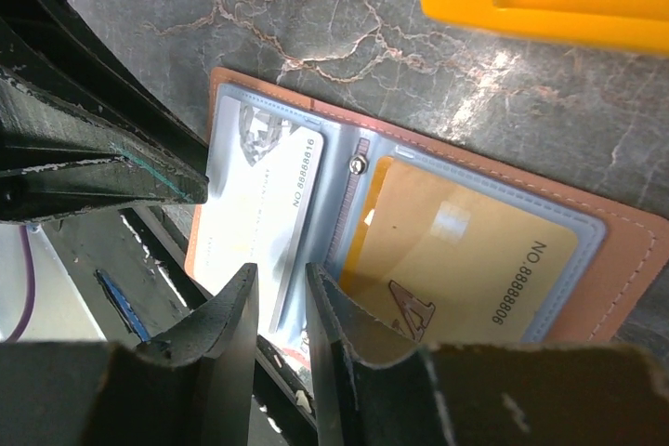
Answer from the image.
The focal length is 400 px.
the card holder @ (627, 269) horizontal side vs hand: Right.
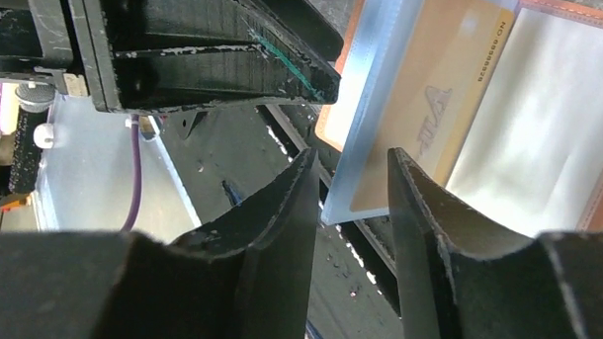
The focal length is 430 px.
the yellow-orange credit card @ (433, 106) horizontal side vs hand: Right.
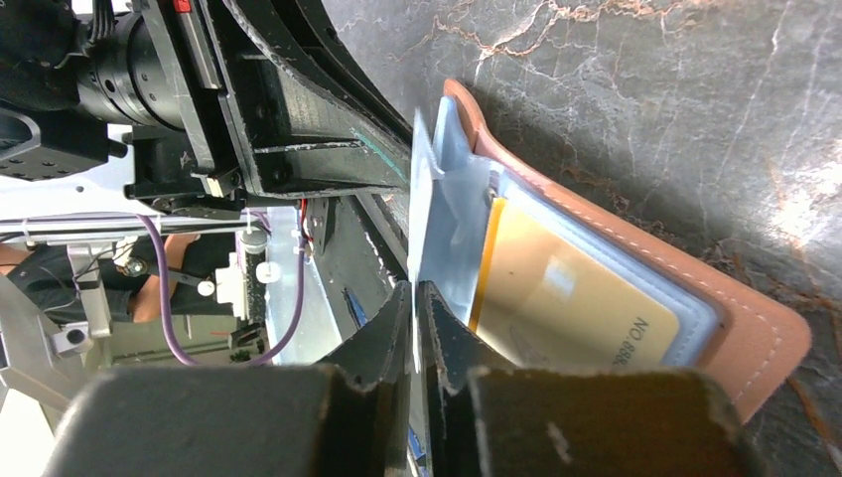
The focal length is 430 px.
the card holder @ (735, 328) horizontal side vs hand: Right.
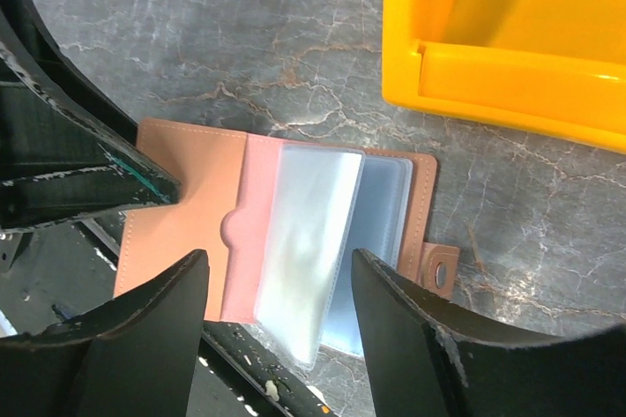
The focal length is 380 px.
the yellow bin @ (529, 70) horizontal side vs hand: Right.
